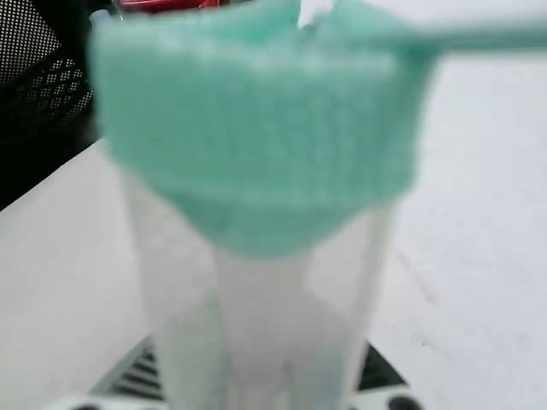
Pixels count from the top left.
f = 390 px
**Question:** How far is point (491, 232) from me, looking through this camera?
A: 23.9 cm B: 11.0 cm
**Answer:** A

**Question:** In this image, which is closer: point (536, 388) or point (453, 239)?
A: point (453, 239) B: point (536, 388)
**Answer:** B

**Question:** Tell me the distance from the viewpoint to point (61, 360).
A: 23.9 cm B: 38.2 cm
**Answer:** A

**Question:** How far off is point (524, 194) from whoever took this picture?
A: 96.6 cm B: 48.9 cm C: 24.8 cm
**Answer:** C

